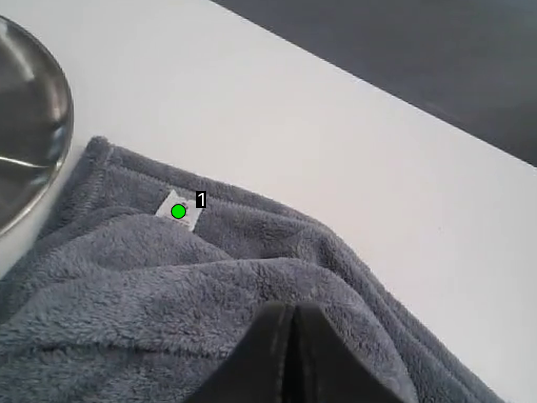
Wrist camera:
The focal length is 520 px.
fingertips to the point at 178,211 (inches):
10.7
